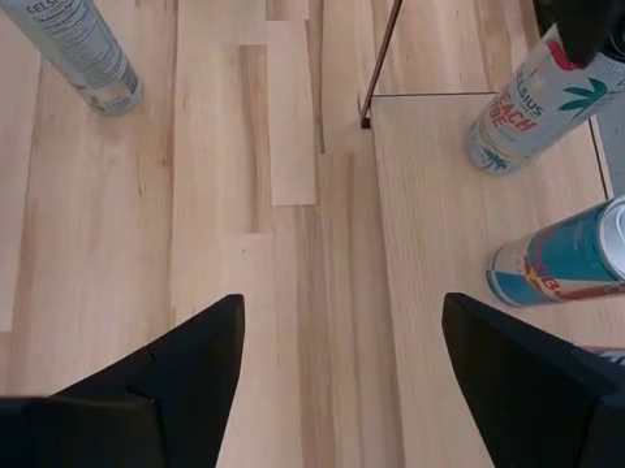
### How much distance separates the camera from pixel (x=123, y=226)?
39.1 centimeters.

### Tell me the distance from the camera to pixel (x=271, y=359).
36.9 centimeters.

### Looking at this photo, what's the depth of pixel (x=69, y=303)?
37.3 centimeters.

### Who's closer to the camera, pixel (x=379, y=83) or pixel (x=583, y=290)?
Pixel (x=583, y=290).

### Measure how far pixel (x=583, y=290) and pixel (x=271, y=359) are from each other.
24.2 centimeters.

### For this image, determine the depth of pixel (x=362, y=424).
36.0 centimeters.

### Let me know the depth of pixel (x=57, y=81).
42.4 centimeters.

### Not the pixel distance, the real one: how far is pixel (x=362, y=424) from pixel (x=57, y=81)?
44.2 centimeters.

